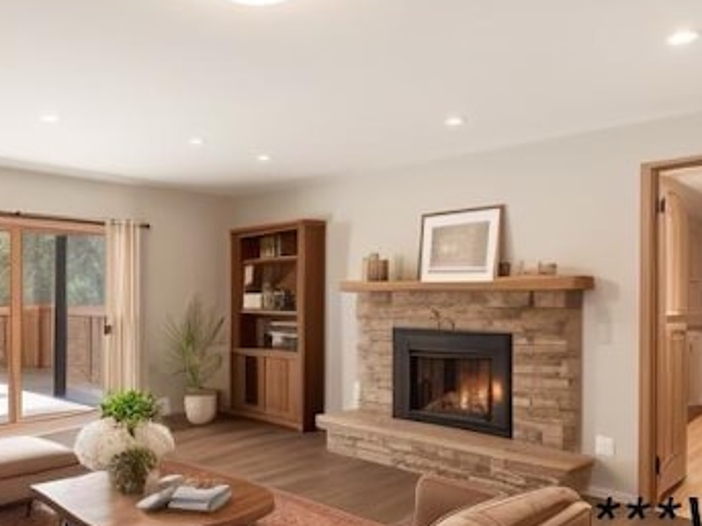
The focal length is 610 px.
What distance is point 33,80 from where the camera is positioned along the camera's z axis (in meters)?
3.30

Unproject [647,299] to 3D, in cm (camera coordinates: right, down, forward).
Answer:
(189, 24, 390)

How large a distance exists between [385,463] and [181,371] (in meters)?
2.78

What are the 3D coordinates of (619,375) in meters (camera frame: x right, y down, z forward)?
(1.77, 0.75, 4.02)

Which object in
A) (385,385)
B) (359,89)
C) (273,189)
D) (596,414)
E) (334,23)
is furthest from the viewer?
(273,189)

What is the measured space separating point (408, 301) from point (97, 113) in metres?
2.75

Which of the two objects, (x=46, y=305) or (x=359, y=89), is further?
(x=46, y=305)

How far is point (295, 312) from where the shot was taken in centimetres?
626

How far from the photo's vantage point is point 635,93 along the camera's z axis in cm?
349

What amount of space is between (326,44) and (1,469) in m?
3.02

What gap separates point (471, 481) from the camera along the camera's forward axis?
421 centimetres

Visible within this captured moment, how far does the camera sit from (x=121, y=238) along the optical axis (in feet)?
20.0

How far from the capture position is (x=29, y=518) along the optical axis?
356cm

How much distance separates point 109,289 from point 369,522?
374cm

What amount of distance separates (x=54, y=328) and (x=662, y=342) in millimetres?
5254

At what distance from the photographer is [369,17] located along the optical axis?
257cm

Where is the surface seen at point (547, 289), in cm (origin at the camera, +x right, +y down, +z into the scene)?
(133, 19, 415)

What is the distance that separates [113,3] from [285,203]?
4103 millimetres

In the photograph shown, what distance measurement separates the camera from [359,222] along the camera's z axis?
5777 mm

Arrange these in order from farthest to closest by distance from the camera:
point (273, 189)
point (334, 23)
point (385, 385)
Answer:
point (273, 189), point (385, 385), point (334, 23)

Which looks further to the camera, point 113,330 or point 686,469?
point 113,330

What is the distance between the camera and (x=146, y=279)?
6.36 metres

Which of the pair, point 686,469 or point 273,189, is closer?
point 686,469
